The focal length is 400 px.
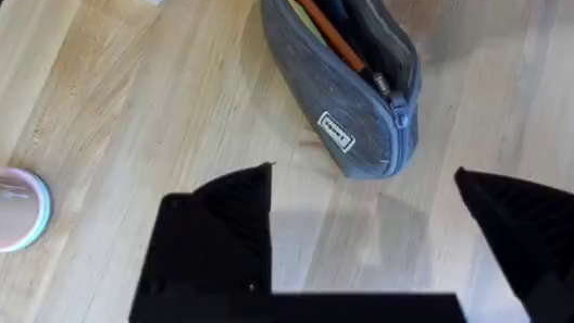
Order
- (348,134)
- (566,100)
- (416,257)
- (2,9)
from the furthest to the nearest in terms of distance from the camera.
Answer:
(2,9) → (566,100) → (416,257) → (348,134)

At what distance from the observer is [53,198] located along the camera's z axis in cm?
38.3

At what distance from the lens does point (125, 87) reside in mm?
403

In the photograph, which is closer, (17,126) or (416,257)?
(416,257)

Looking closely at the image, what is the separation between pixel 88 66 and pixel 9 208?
16.2cm

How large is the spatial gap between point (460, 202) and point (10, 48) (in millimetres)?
488

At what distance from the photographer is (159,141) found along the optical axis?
392mm

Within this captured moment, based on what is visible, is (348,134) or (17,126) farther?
(17,126)

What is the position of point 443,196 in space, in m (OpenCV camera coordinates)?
(0.146, 0.032, 0.376)

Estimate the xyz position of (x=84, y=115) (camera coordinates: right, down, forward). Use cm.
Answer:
(-20.8, -4.7, 39.9)

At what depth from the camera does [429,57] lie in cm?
40.1

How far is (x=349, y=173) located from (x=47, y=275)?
301 mm

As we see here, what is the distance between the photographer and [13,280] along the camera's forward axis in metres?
0.369

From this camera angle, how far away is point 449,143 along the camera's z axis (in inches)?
15.15

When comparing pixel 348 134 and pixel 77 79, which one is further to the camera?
pixel 77 79

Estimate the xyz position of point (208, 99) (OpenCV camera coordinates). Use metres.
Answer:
(-0.080, -0.063, 0.399)

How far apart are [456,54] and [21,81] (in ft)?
1.476

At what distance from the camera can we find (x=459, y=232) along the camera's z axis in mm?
369

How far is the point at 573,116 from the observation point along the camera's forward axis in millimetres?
387

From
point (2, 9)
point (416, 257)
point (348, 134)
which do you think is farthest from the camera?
point (2, 9)

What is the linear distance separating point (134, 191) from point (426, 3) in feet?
1.155

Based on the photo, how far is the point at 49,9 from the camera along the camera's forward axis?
42.3 centimetres

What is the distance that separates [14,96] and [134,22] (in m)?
0.147
